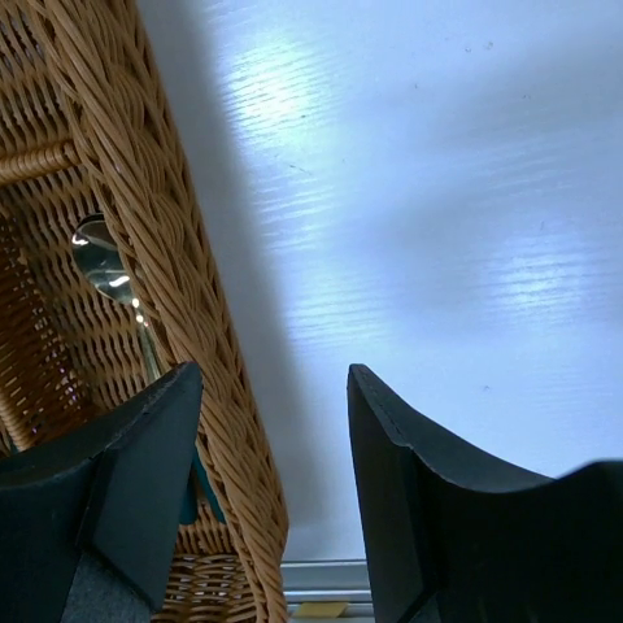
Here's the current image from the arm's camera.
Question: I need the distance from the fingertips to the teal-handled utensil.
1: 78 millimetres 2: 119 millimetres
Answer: 2: 119 millimetres

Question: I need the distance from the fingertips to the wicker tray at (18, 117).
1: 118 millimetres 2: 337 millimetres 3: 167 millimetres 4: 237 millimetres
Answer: 3: 167 millimetres

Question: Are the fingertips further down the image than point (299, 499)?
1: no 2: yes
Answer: 1: no

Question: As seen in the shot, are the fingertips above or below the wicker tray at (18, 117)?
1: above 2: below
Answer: 2: below

